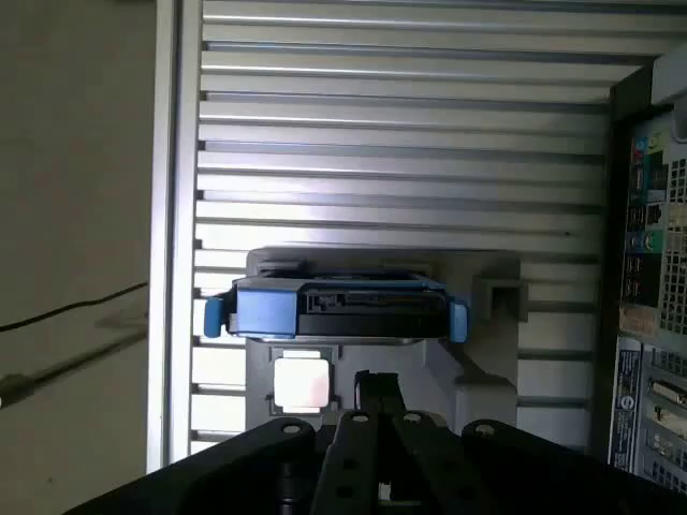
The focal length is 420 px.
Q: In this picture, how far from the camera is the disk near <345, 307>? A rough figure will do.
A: 7 inches
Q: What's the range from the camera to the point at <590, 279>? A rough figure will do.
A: 13 inches
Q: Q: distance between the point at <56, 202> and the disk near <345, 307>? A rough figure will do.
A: 51 inches
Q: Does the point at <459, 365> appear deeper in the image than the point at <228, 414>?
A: no
